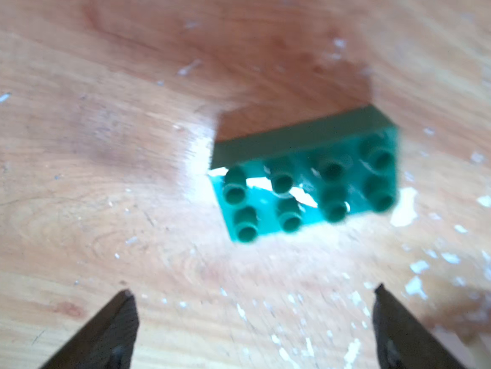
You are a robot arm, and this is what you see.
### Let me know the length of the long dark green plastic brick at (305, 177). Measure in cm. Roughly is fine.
6cm

